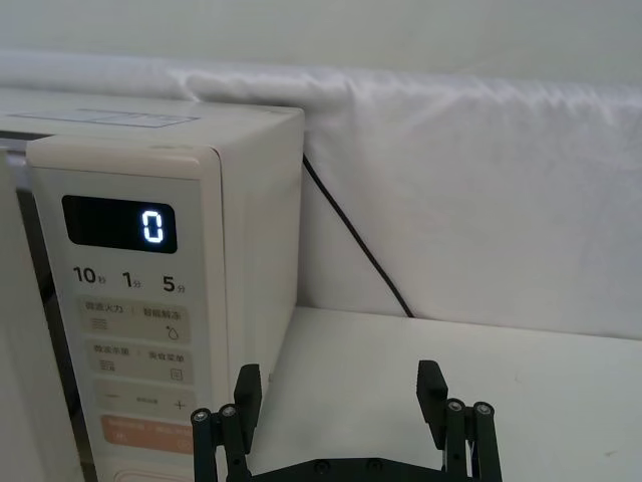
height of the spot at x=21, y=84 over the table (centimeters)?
26.7 centimetres

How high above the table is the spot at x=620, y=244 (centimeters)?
13.2 centimetres

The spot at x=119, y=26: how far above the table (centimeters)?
34.3 centimetres

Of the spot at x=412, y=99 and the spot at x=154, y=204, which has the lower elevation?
the spot at x=154, y=204

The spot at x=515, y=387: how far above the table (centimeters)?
0.0 centimetres

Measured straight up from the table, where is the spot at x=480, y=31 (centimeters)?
35.6 centimetres

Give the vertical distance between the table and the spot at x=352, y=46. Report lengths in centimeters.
33.2 centimetres

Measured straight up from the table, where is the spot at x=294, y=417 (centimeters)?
0.0 centimetres

